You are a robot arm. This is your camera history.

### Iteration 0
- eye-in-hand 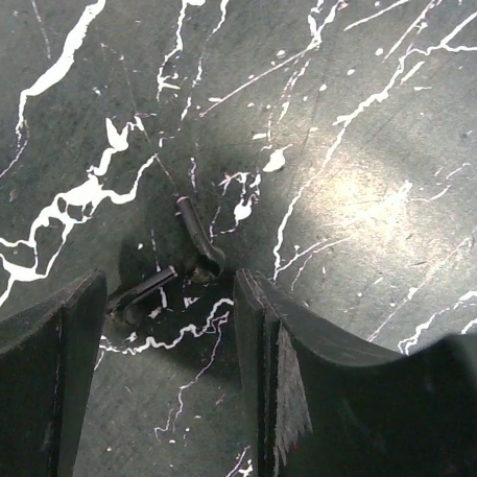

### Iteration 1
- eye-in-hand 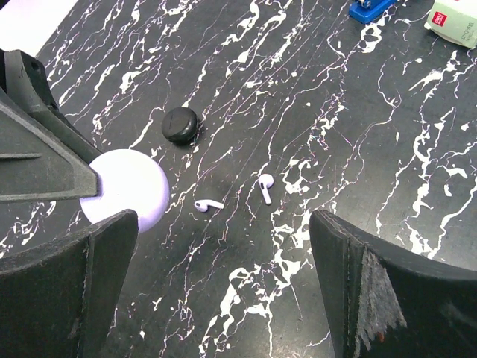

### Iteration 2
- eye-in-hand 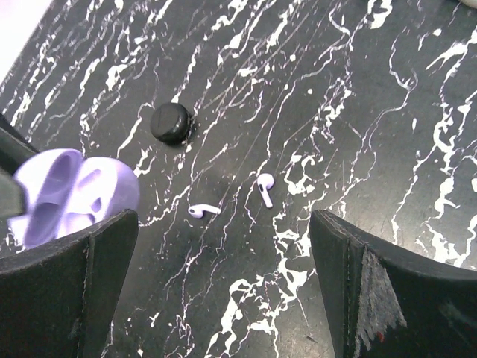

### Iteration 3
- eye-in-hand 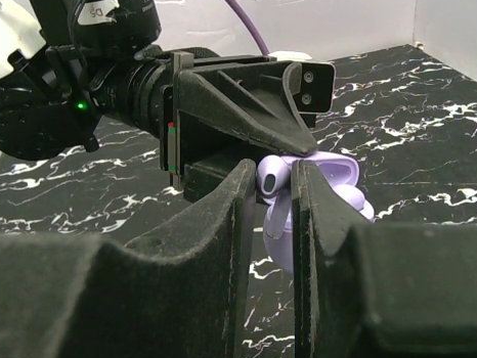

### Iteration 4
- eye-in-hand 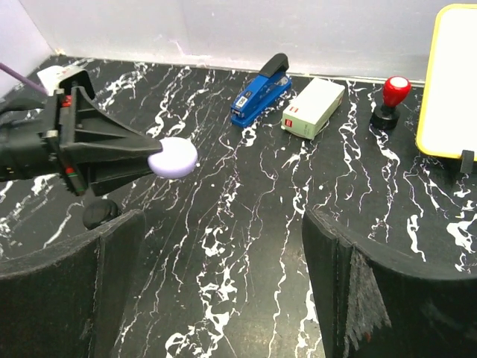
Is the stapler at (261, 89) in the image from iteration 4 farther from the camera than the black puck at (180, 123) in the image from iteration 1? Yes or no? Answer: Yes.
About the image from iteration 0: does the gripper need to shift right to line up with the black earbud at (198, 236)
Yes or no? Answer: Yes.
